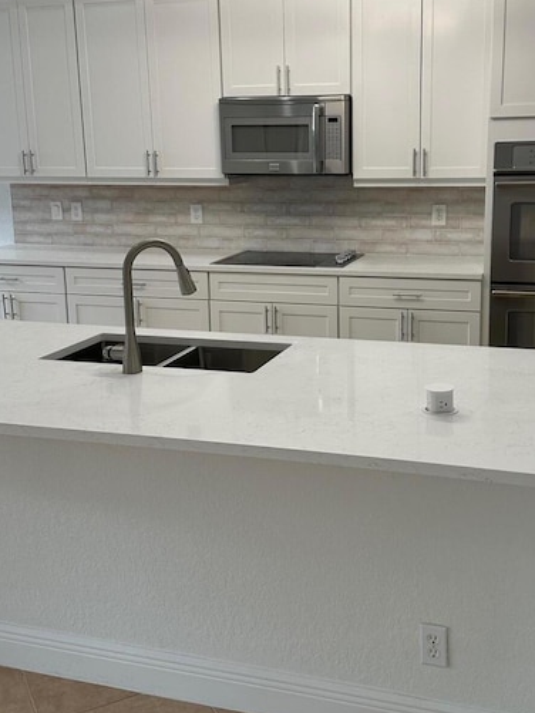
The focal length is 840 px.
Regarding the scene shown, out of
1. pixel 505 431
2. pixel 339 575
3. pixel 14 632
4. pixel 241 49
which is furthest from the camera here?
pixel 241 49

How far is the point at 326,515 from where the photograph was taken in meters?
2.05

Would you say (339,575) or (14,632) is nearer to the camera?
(339,575)

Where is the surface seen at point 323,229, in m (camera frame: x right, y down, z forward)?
(0.31, -0.69, 4.58)

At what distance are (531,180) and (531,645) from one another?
7.52 feet

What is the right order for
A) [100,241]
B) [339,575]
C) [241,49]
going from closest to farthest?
[339,575], [241,49], [100,241]

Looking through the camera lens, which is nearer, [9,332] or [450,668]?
[450,668]

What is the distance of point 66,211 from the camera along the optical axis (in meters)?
5.12

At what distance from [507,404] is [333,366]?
0.53 meters

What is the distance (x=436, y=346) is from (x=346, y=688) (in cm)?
96

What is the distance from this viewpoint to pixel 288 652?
218 cm

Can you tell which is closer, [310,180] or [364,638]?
[364,638]

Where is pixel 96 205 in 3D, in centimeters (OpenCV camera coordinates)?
(-102, -90, 504)

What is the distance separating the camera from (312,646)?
7.06ft

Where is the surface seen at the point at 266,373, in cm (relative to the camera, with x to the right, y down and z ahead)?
(0, 4, 226)

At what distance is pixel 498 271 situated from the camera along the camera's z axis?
3786 mm

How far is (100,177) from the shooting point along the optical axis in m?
4.59

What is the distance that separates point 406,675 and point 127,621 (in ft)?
2.49

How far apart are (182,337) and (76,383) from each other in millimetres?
559

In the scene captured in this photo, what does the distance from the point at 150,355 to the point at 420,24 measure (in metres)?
2.15

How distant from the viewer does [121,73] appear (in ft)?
14.4

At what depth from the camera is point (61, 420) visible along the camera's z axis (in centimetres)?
196

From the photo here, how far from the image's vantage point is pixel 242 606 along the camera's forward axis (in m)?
2.20
